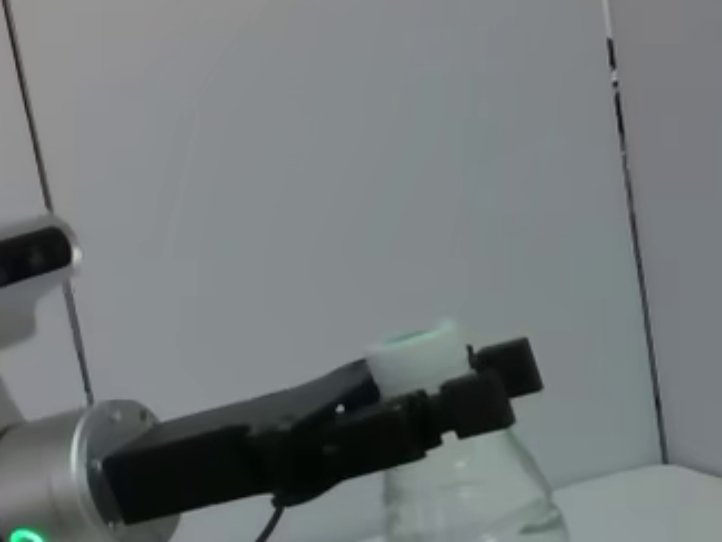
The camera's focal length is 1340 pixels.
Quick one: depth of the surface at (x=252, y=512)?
Its depth is about 35.5 inches.
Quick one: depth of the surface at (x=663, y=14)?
Its depth is about 35.0 inches.
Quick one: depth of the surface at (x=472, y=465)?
Its depth is about 17.5 inches.
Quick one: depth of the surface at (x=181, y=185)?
Its depth is about 34.6 inches.
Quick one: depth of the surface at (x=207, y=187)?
Its depth is about 34.8 inches.
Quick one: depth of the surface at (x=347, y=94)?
Its depth is about 35.7 inches.
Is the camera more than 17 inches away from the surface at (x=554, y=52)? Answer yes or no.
Yes
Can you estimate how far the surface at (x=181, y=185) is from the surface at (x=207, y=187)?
I get 0.7 inches.
